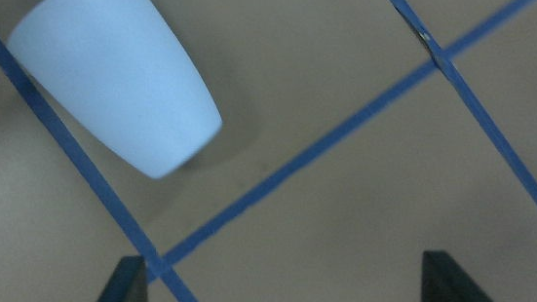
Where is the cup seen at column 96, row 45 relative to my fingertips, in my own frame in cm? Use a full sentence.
Your fingertips get to the cup seen at column 96, row 45 if you move the hand 8.7 centimeters to the left, 7.8 centimeters up and 7.1 centimeters forward.
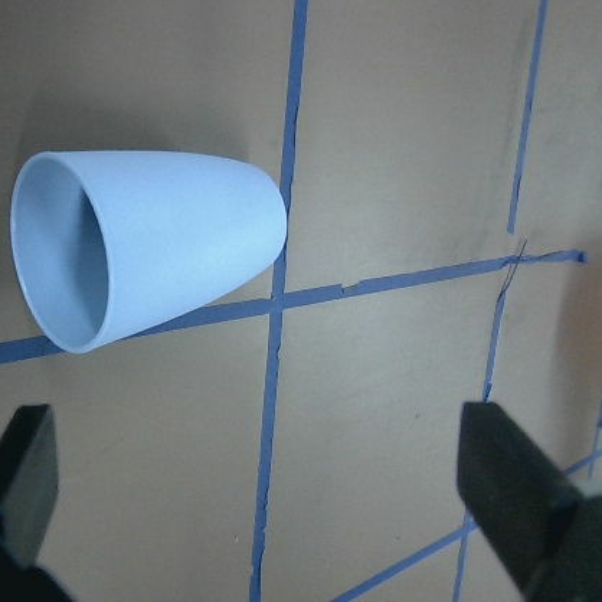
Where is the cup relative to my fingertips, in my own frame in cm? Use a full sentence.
Your fingertips get to the cup if you move the hand 4.1 centimeters to the left, 2.7 centimeters up and 8.8 centimeters forward.
